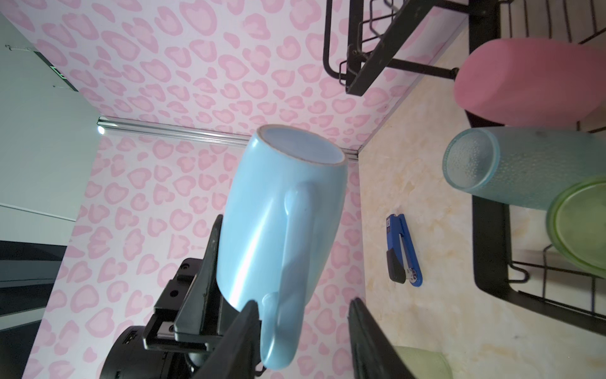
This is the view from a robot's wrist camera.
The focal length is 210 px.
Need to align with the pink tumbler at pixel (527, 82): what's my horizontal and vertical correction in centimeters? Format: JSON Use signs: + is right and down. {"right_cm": 20.6, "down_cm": -8.4}
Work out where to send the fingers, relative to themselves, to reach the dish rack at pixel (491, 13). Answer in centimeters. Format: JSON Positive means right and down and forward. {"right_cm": 27.3, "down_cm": -16.3, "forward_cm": 30.9}
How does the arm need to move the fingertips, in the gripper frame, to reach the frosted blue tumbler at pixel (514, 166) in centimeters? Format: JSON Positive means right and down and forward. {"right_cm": 18.5, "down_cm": -2.4, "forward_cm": 10.7}
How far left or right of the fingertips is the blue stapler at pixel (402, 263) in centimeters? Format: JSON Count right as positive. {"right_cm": 22.1}
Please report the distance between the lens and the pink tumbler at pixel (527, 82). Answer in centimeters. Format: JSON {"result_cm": 19.0}
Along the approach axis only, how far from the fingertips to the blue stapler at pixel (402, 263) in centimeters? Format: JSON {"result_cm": 27.5}
